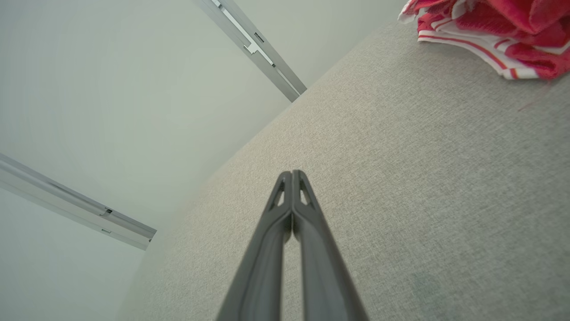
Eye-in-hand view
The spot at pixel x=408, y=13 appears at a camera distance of 222 millimetres.
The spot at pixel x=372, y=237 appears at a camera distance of 176 millimetres.
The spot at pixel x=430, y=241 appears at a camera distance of 149 millimetres.
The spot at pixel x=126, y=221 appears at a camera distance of 1043 millimetres.
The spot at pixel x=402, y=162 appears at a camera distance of 192 millimetres.
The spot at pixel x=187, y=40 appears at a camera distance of 670 millimetres.
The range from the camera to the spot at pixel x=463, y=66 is 203 millimetres.
